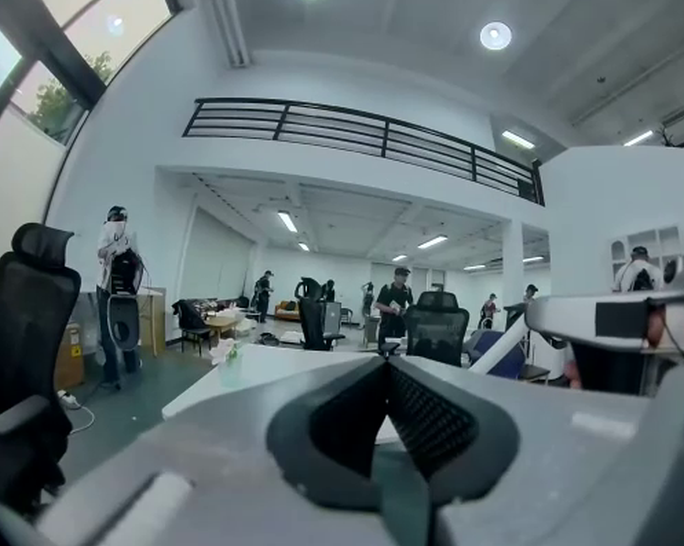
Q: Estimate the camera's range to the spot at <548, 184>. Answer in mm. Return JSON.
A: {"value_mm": 2368}
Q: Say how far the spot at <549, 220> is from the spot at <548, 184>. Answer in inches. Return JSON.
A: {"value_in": 27.0}
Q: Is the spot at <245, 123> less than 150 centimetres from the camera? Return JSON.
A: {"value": false}
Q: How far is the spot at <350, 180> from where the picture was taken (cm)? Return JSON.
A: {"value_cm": 231.4}
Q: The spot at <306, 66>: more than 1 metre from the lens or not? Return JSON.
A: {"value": true}
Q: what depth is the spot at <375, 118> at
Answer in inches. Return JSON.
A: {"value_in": 98.4}
